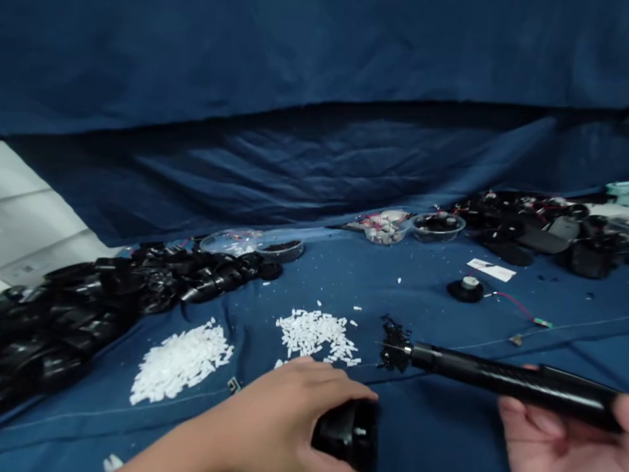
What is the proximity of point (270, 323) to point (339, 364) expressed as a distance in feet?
0.461

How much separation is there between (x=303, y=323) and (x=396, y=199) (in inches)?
20.40

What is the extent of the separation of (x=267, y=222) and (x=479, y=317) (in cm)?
56.0

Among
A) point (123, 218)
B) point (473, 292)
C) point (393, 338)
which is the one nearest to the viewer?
point (393, 338)

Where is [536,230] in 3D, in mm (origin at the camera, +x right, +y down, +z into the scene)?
(579, -20, 476)

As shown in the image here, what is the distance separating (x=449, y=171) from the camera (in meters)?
0.560

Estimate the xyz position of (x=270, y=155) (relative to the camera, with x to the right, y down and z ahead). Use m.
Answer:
(-0.096, -0.238, 0.470)

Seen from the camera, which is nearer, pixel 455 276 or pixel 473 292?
pixel 473 292

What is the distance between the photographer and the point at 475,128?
18.11 inches

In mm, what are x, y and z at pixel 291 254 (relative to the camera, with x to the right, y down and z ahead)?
(-57, 66, 551)

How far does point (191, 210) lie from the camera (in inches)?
21.57

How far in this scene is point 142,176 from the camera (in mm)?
470

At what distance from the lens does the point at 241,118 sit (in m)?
0.393

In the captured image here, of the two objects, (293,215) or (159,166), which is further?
(293,215)

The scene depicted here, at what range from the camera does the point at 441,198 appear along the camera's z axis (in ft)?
2.054

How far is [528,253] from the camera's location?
437 millimetres

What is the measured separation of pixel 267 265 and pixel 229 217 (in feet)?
0.694

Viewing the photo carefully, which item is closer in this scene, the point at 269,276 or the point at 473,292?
the point at 473,292

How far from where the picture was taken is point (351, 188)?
564mm

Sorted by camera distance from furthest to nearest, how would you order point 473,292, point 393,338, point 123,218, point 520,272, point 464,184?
1. point 464,184
2. point 123,218
3. point 520,272
4. point 473,292
5. point 393,338

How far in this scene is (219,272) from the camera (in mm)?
454

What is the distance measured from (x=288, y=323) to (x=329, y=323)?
70 mm

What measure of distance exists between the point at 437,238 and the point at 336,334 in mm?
405
